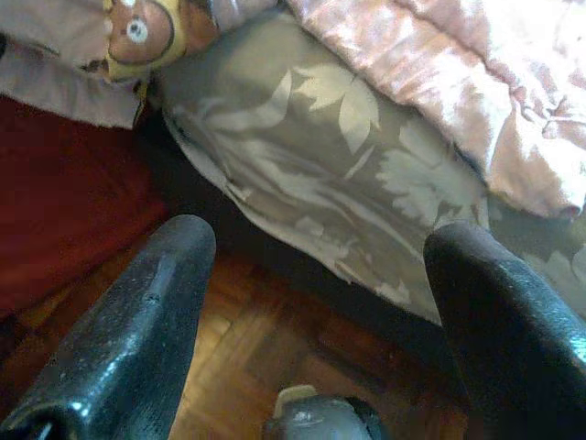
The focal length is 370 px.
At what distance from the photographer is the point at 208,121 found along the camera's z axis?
306 millimetres

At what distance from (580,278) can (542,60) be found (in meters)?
0.131

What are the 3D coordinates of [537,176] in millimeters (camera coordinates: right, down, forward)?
(126, -23, 189)

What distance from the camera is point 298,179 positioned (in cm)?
30.8

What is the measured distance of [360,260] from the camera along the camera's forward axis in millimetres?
360

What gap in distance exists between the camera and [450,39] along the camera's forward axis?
0.207 metres

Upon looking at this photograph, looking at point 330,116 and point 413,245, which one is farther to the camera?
point 413,245

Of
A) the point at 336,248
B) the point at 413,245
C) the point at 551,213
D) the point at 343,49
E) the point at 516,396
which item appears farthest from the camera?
the point at 336,248

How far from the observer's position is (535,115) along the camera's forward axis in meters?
0.193

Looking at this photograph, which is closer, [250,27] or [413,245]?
[250,27]

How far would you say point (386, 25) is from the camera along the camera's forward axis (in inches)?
8.58

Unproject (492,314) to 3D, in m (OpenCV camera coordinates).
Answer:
(0.038, 0.018, 0.071)

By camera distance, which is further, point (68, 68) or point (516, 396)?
point (68, 68)

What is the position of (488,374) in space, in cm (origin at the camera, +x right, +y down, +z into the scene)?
(3.8, 3.0, 7.2)

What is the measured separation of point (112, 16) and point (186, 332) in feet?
0.696

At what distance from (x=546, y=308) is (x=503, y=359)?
1.3 centimetres

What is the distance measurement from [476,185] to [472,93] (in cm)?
5.3

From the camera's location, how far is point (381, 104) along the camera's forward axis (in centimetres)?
22.5

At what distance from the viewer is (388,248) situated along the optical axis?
317 millimetres

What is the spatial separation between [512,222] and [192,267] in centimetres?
20.7

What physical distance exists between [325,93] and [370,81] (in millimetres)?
29

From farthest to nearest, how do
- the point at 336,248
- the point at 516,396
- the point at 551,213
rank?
the point at 336,248 > the point at 551,213 > the point at 516,396

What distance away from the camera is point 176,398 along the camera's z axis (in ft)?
0.240
